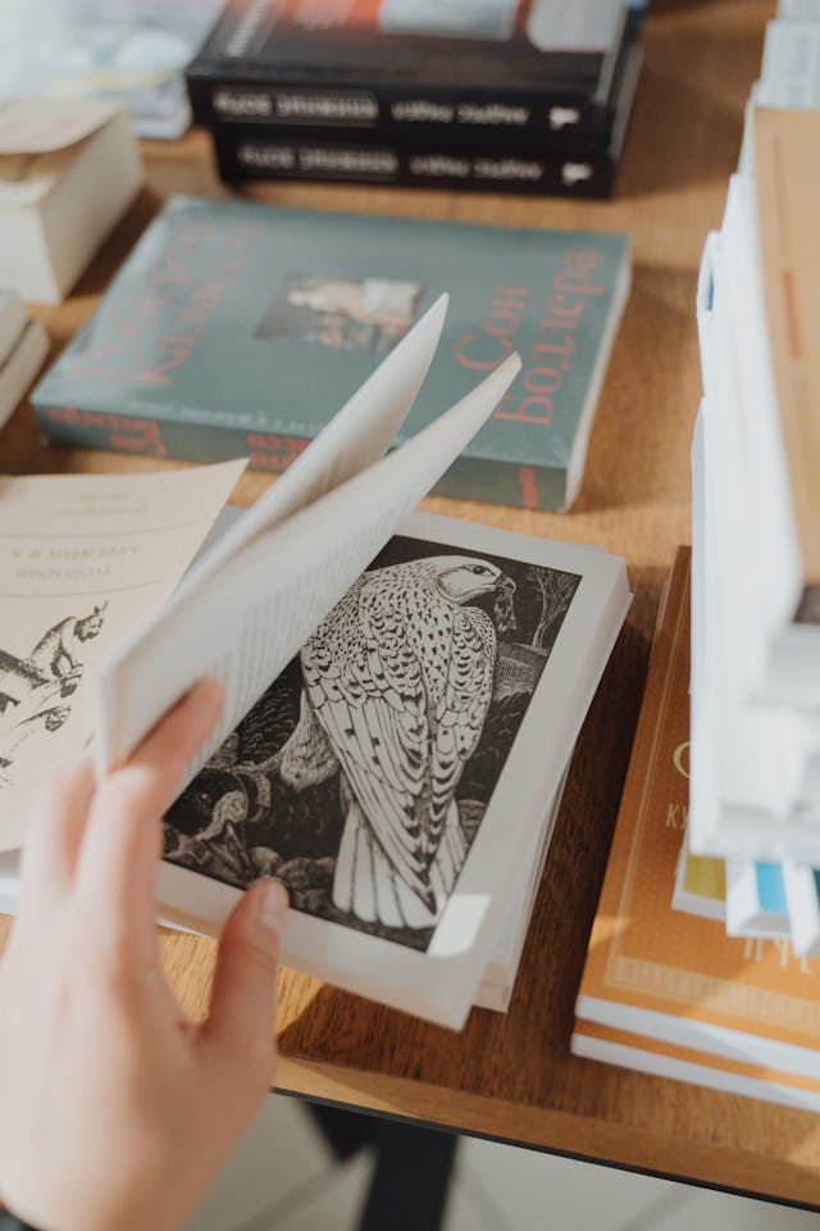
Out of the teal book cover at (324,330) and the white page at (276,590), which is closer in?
The white page
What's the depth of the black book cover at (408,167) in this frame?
Roughly 81.6 cm
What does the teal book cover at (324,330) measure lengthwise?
Roughly 22.3 cm
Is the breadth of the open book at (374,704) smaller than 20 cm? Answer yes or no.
Yes
